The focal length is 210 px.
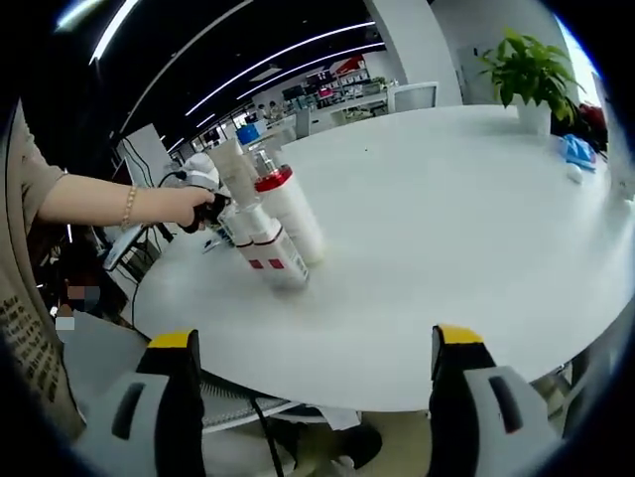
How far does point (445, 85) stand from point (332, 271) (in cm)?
280.4

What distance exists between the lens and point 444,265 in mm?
191

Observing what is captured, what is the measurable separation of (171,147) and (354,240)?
6372mm

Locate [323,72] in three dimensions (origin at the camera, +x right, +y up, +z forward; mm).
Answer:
(208, 3834, 3698)

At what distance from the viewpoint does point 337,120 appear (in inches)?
92.78

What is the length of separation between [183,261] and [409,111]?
45.21 inches

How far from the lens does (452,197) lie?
0.867 ft

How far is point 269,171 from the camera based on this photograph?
0.207m

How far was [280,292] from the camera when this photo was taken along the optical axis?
258 millimetres

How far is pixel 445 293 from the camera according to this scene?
168 mm

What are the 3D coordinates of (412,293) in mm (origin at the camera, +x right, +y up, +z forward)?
(96, -55, 186)

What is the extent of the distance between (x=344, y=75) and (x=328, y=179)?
17.511 feet

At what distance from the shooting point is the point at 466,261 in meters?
0.180

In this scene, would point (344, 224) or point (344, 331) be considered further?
point (344, 224)

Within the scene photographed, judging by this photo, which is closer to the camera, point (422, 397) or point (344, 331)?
point (422, 397)

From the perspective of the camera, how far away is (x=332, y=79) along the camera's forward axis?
3.806 metres

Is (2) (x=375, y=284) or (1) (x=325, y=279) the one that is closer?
(2) (x=375, y=284)

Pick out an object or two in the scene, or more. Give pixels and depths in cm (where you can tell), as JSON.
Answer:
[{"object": "tall pale tube", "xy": [235, 167], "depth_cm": 22.1}, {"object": "red collar", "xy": [275, 179], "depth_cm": 20.6}, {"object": "potted plant", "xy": [531, 76]}]
